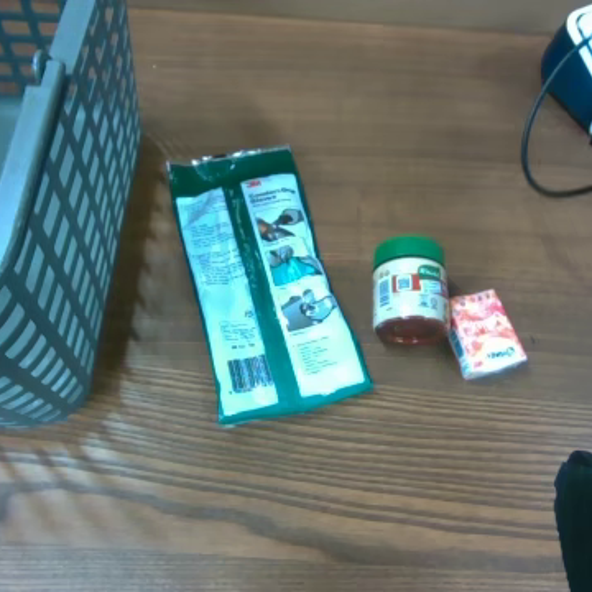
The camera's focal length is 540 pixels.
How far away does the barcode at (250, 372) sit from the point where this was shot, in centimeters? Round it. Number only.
47
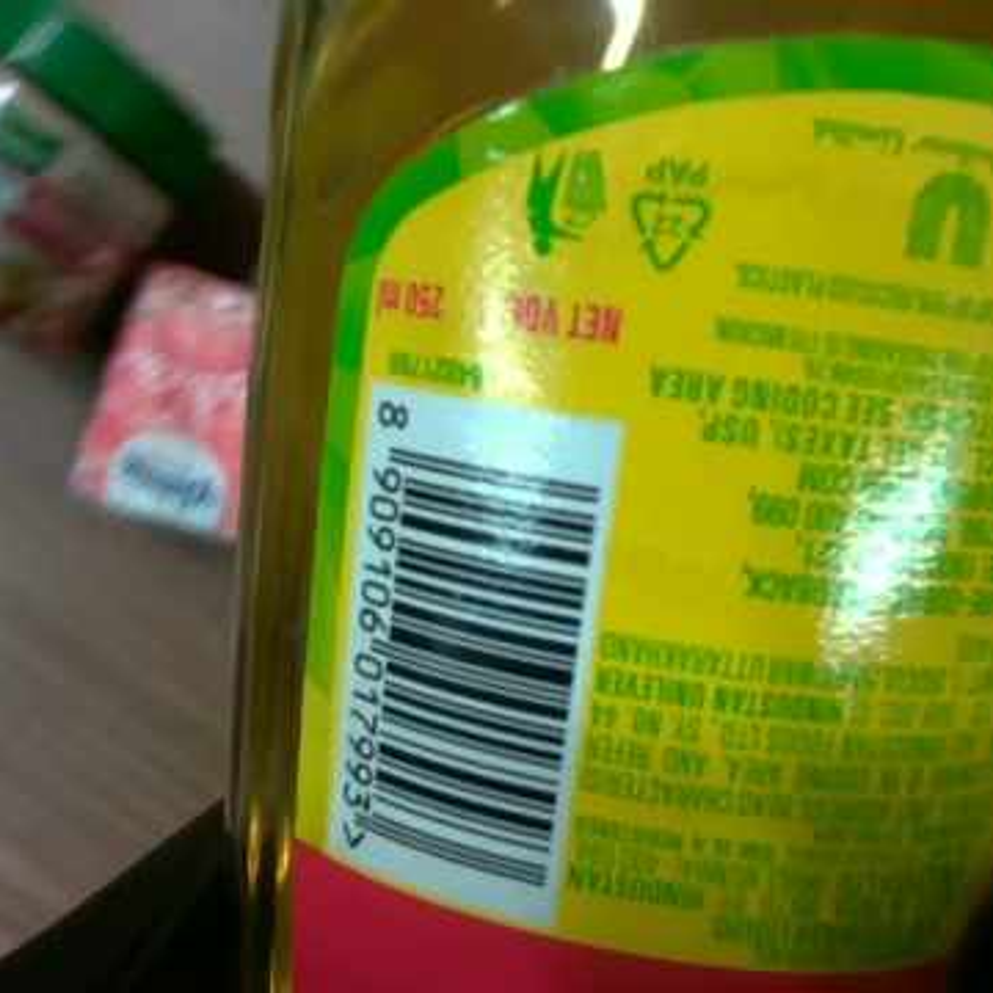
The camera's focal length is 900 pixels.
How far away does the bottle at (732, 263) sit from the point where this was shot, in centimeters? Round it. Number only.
5
